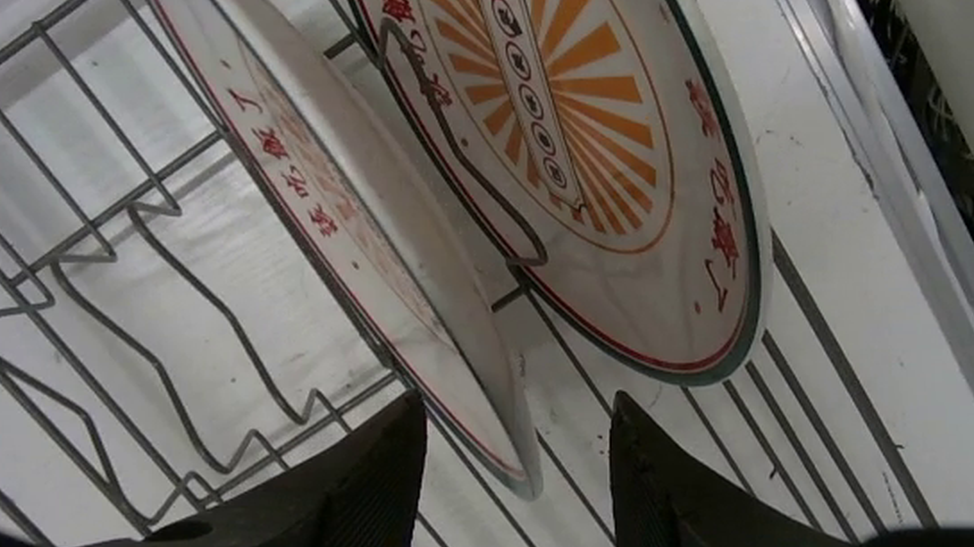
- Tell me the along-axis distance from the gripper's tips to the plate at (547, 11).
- 7.9 cm
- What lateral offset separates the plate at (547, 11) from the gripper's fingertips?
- right 0.6 cm
